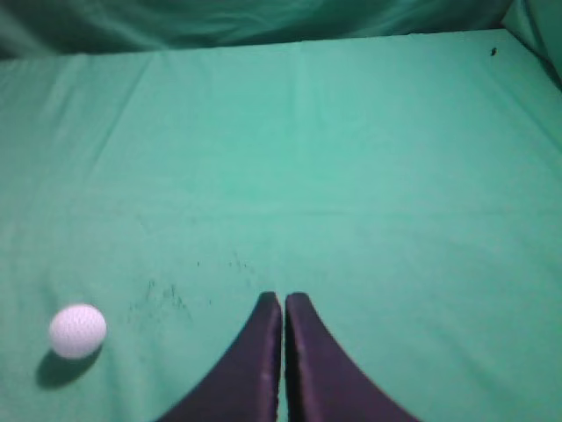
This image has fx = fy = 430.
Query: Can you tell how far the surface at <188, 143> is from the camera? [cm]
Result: Around 51 centimeters.
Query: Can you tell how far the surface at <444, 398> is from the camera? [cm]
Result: Around 29 centimeters.
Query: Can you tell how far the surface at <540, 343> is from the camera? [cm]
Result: Around 31 centimeters.
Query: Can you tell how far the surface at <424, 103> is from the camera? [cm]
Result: Around 52 centimeters.
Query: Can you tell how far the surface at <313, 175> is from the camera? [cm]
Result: Around 45 centimeters.
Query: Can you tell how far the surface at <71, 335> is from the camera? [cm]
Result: Around 31 centimeters.
